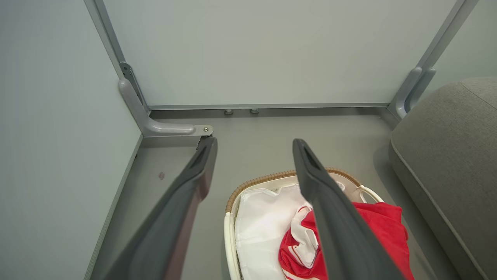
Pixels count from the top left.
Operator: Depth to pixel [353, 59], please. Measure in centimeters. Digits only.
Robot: 61.1
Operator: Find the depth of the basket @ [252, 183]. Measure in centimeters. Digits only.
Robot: 39.5
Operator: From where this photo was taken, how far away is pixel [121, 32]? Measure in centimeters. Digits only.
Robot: 48.3
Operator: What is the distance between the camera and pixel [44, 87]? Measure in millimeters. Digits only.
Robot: 259
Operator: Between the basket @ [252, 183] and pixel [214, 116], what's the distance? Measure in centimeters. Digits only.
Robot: 42.6
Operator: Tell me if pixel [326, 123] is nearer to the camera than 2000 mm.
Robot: yep
